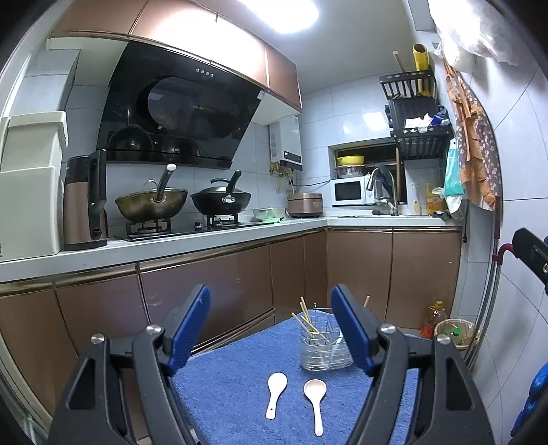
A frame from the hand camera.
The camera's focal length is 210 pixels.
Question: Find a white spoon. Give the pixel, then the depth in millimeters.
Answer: (276,389), 373 mm

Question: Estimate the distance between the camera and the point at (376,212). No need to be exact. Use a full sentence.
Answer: The camera's distance to the point at (376,212) comes out to 1568 mm.

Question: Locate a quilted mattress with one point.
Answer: I can't answer that: there isn't a quilted mattress in the photo.

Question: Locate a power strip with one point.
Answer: I don't see the power strip anywhere in the frame.

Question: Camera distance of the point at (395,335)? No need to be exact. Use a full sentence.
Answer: Looking through the camera, the point at (395,335) is about 69 mm away.

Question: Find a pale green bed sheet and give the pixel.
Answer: There isn't a pale green bed sheet in this view.

